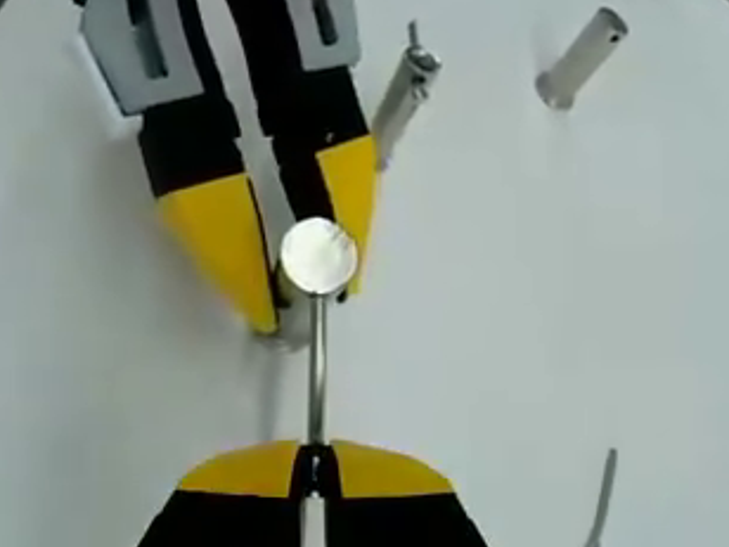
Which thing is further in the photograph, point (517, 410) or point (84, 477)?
point (517, 410)

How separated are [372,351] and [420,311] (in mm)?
26

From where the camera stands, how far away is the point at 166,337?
16.5 cm

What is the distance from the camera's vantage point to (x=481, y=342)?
200 mm

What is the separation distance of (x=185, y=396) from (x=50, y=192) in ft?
0.314

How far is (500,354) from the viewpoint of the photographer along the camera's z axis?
0.200 meters

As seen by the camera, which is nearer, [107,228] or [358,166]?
[358,166]

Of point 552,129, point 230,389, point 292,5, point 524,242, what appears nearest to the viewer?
point 292,5

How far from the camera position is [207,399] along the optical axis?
6.38 inches

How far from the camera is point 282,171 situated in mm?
148

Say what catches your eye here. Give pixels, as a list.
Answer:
- cotter pin [318,365]

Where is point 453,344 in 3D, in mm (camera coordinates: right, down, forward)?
(35, 28, 195)

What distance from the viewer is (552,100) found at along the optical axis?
10.29 inches

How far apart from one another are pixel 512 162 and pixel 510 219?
0.108ft

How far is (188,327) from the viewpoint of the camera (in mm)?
168

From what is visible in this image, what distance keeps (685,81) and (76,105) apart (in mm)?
432

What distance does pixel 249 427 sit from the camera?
0.535 feet

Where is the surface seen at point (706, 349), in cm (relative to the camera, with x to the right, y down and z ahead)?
(19.9, 4.8, 24.0)
